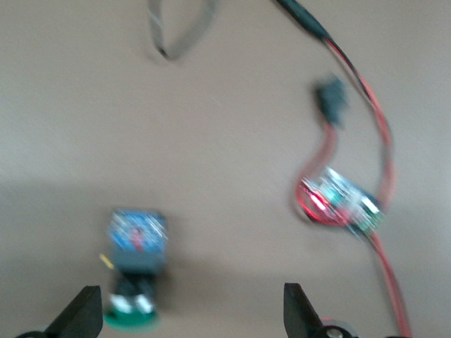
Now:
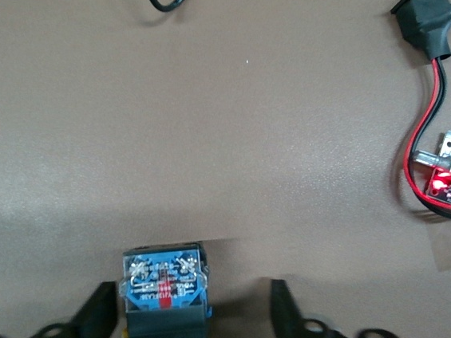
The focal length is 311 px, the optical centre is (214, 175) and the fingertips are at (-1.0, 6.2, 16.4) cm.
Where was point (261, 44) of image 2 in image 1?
[226, 90]
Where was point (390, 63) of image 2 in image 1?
[303, 117]
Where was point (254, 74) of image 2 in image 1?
[217, 109]
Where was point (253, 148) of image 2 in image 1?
[207, 158]
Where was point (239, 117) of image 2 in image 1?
[202, 135]
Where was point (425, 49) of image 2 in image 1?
[325, 114]
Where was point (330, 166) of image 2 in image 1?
[254, 178]
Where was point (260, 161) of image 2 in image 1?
[210, 167]
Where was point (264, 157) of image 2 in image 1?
[214, 165]
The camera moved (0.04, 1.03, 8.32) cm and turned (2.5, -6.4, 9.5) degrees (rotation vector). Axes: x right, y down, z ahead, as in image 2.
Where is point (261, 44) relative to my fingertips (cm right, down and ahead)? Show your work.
In image 1: (226, 90)
Lens distortion: small
Without the rotation = (226, 90) rotated by (-2.5, 6.4, -9.5) degrees = (247, 100)
Disparity in y = 100 − 44 = 56 px
Pixels from centre = 100 − 175 = -75 px
Depth = (focal length × move down − pixels from centre × move ahead) / disparity = (311 × 1.03 − (-75) × 8.32) / 56 = (320.33 − (-624)) / 56 = 944.33 / 56 = 16.9 cm
Right of the camera = (x − centre x) × depth / focal length = (261 − 214) × 16.9 / 311 = 2.6 cm
Down from the camera = (y − centre y) × depth / focal length = (44 − 175) × 16.9 / 311 = -7.1 cm
Offset = (right, down, depth) − fingertips = (2.6, -7.1, 16.9) − (-1.0, 6.2, 16.4) = (3.6, -13.3, 0.5) cm
Between the fingers? no
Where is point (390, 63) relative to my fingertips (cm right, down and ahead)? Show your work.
In image 1: (303, 117)
Lens distortion: small
Without the rotation = (303, 117) rotated by (-2.5, 6.4, -9.5) degrees = (331, 112)
Disparity in x = 331 − 390 = -59 px
Pixels from centre = 331 − 214 = 117 px
Depth = (focal length × move right − pixels from centre × move ahead) / disparity = (311 × 0.04 − 117 × 8.32) / (-59) = (12.44 − 973.44) / (-59) = -961 / (-59) = 16.3 cm
Right of the camera ≈ 9.4 cm
Down from the camera ≈ -5.9 cm
Offset = (right, down, depth) − fingertips = (9.4, -5.9, 16.3) − (-1.0, 6.2, 16.4) = (10.4, -12.1, -0.1) cm
Between the fingers? no
